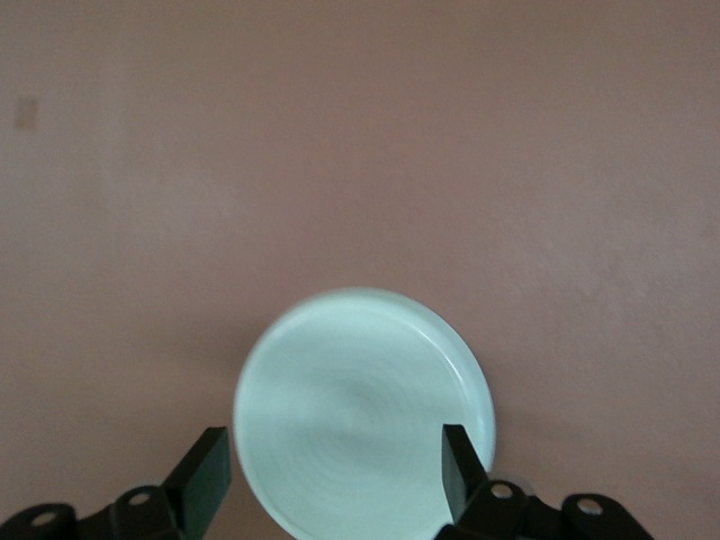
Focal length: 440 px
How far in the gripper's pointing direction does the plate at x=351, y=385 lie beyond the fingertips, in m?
Around 0.12 meters
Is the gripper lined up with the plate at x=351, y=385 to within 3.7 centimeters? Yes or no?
Yes
